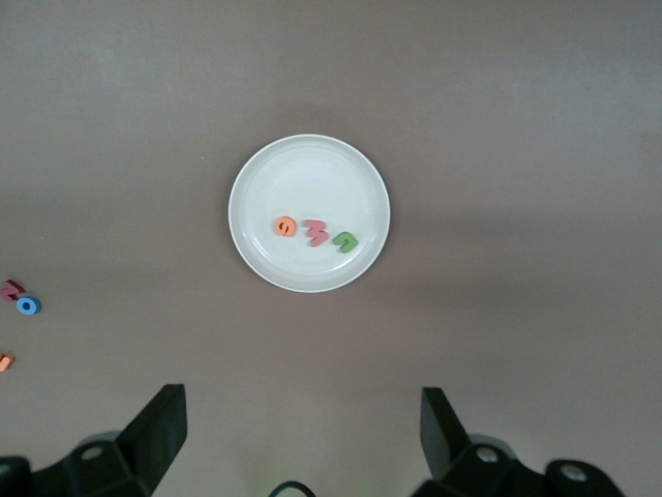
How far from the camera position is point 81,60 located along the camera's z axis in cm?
46.2

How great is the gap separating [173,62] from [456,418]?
491mm

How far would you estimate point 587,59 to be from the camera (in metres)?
0.47

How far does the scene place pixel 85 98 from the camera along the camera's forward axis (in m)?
0.47

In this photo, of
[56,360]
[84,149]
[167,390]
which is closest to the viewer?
[167,390]

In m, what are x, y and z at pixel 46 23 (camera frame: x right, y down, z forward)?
(-0.326, -0.257, 0.451)

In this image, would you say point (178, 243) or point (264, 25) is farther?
point (178, 243)

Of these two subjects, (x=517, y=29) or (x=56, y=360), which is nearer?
(x=517, y=29)

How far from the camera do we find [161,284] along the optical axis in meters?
0.54

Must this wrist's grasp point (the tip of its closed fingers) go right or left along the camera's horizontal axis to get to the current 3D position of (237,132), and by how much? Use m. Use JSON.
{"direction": "left", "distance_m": 0.107}

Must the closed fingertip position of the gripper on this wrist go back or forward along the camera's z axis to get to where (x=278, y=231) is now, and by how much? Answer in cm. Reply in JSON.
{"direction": "forward", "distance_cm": 34.5}

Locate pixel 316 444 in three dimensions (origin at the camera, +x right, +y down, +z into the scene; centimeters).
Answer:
(-2.7, 30.0, 61.5)

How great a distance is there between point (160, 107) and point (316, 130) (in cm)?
18.8

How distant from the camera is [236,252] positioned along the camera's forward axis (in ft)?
1.73

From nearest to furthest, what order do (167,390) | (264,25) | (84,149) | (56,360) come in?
(167,390)
(264,25)
(84,149)
(56,360)

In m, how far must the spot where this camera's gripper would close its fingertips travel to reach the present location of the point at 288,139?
0.36

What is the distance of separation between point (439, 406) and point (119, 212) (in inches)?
19.70

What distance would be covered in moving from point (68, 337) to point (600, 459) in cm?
82.5

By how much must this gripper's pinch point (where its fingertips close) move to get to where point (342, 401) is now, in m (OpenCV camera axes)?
(0.025, 0.165, 0.430)

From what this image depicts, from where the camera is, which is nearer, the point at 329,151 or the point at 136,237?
the point at 329,151

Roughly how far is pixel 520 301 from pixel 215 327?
427 millimetres

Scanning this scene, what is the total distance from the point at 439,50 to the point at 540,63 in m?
0.12

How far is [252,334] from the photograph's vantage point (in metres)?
0.56

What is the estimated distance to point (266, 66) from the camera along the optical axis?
1.535ft

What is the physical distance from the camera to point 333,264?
528 mm

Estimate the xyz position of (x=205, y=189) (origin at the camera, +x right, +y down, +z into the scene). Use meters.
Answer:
(-0.162, -0.076, 0.505)

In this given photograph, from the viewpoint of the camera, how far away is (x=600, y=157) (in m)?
0.51
